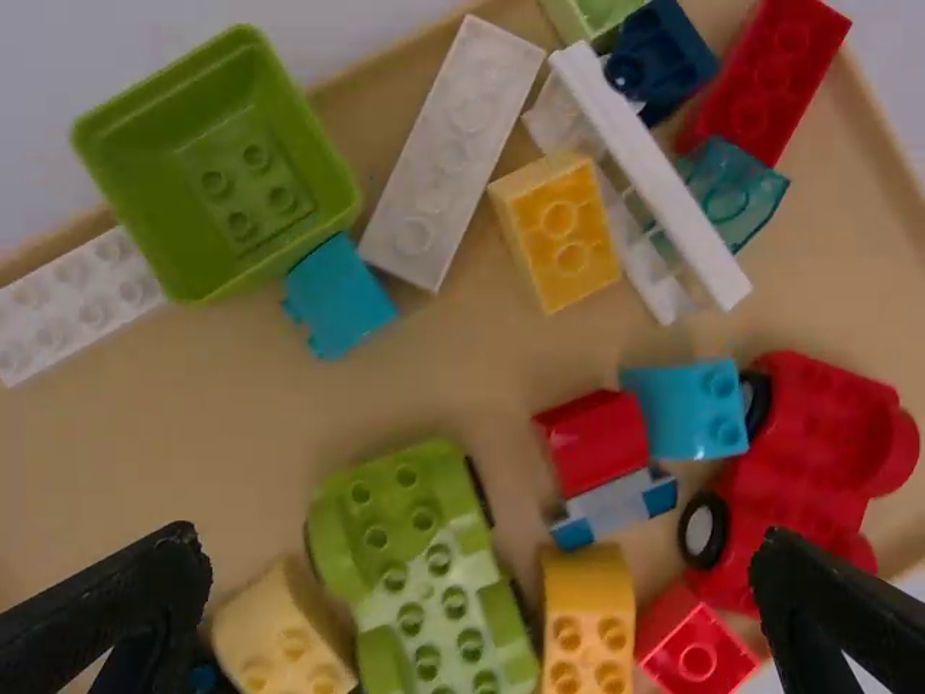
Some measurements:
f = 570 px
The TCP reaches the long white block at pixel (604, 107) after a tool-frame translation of 40 mm to the right, 64 mm up and 122 mm forward.
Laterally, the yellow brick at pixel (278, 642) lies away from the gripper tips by 68 mm to the left.
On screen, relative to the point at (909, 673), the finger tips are higher.
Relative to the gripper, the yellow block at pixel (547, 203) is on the right.
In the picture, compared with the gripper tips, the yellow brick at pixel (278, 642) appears lower.
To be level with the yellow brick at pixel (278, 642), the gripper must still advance 59 mm.
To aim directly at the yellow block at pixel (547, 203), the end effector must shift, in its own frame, up.
